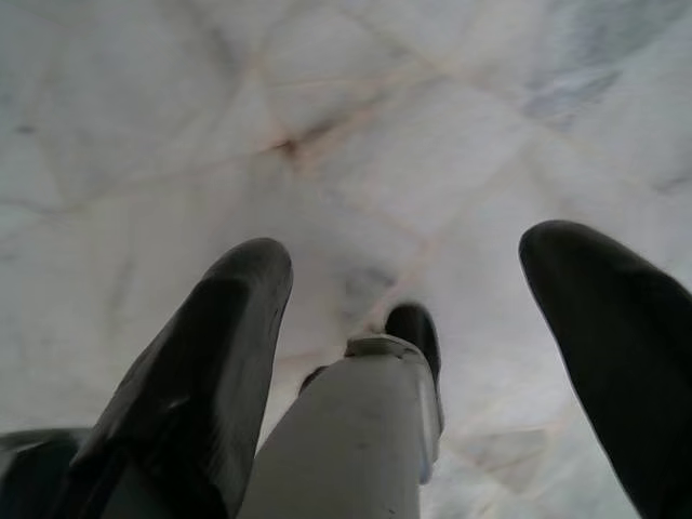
[INFO] lens-to-spot at <561, 452> distance: 58.9 cm
[INFO] sensor-to-spot at <48, 21> distance: 87.9 cm
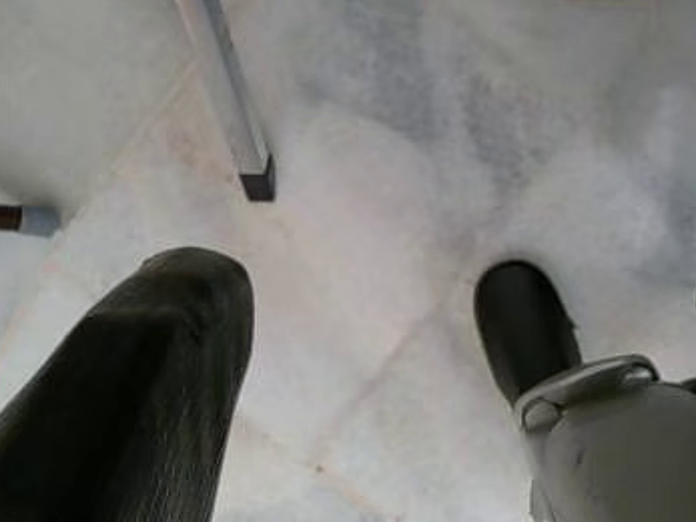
[INFO] lens-to-spot at <55, 59> distance: 65.9 cm
[INFO] sensor-to-spot at <223, 294> distance: 9.0 cm
